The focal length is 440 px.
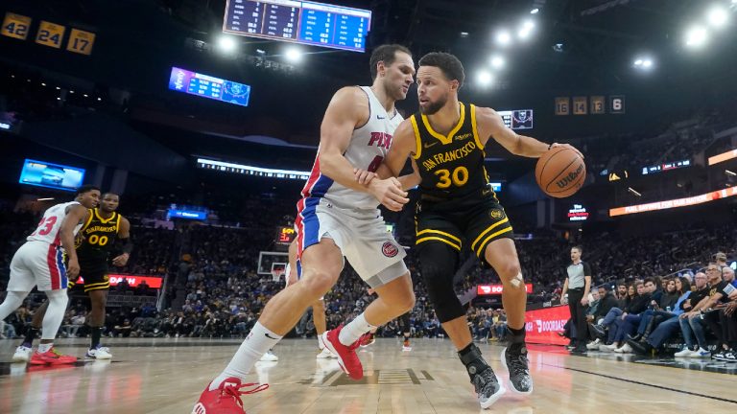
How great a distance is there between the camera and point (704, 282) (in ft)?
22.7

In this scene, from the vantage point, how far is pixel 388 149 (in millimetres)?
2975

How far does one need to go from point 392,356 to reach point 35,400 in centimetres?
557

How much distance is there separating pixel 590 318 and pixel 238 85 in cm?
2227

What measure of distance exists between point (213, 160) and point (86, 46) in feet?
29.8

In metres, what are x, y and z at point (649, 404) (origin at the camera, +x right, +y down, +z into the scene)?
(1.59, 1.12, 2.46)

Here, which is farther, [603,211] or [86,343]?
[603,211]

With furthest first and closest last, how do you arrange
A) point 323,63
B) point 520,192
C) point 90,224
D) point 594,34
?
point 520,192, point 323,63, point 594,34, point 90,224

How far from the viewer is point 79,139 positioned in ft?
70.7

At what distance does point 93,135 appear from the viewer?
72.6 feet

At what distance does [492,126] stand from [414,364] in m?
3.57

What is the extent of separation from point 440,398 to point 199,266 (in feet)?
76.3

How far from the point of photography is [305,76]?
1058 inches

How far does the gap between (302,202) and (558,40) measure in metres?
22.8

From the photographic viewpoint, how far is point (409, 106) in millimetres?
26859

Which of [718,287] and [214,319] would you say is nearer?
[718,287]

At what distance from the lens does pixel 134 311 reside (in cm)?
1631

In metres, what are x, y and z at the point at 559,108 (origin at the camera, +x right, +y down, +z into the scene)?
(12.21, -6.27, 27.78)

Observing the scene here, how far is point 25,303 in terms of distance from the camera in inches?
530

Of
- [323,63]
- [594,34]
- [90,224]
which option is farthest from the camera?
[323,63]

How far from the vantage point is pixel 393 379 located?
3691 millimetres

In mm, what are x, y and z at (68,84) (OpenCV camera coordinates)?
(-14769, -6026, 21453)

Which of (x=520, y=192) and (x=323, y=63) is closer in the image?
(x=323, y=63)
